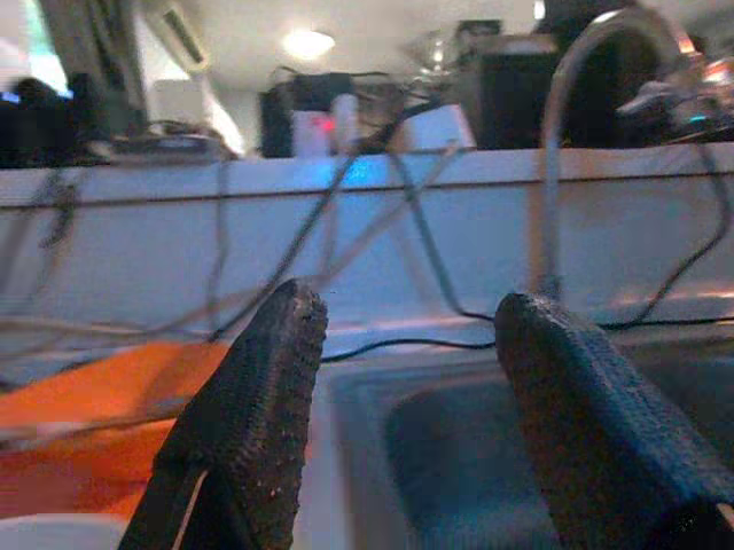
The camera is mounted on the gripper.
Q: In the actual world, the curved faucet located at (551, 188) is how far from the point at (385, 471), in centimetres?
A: 35.4 cm
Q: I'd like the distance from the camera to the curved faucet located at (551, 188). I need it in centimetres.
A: Roughly 51.0 cm from the viewpoint.
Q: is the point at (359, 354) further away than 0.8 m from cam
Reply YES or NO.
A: NO
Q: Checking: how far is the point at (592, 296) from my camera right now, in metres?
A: About 0.595 m from the camera.
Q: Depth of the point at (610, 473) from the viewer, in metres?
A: 0.062 m.
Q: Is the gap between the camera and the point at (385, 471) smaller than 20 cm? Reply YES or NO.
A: NO
